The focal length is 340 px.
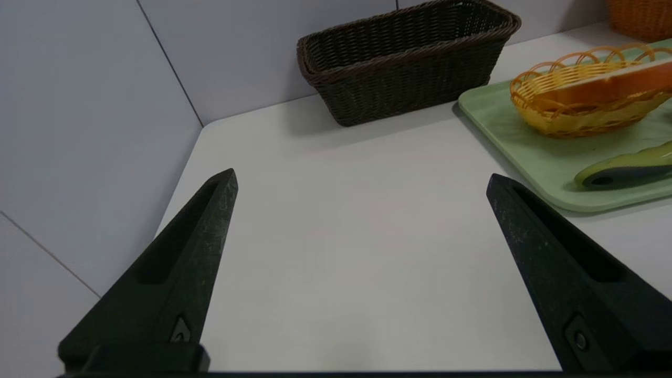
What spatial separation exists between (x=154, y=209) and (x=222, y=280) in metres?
0.184

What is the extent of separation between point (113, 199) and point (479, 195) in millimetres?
400

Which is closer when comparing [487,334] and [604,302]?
[604,302]

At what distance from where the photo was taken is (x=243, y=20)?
1.820ft

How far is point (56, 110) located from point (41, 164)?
0.205ft

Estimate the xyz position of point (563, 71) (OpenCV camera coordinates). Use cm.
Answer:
(27.8, -14.6, 40.9)

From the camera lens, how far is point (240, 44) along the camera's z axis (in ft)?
1.895

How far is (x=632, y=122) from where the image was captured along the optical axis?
366mm

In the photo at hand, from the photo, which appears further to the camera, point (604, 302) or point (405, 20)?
point (405, 20)

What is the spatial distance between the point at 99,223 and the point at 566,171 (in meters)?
0.483

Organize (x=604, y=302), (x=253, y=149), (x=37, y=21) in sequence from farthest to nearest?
(x=253, y=149), (x=37, y=21), (x=604, y=302)

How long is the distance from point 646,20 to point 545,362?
22.77 inches

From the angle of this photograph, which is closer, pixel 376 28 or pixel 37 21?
pixel 37 21

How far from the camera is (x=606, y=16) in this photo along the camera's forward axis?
0.611 meters

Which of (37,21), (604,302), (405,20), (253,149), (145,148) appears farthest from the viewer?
(405,20)

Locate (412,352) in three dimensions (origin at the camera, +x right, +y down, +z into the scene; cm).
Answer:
(5.6, 11.6, 24.2)

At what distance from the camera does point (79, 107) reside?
35.7 centimetres

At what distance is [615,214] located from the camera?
289mm

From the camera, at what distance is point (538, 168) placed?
35.2 cm

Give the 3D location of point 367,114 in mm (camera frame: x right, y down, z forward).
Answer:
(48, -112, 498)

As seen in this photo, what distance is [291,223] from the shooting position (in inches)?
14.87

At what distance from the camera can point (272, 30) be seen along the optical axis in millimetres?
569

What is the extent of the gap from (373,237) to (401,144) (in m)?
0.164
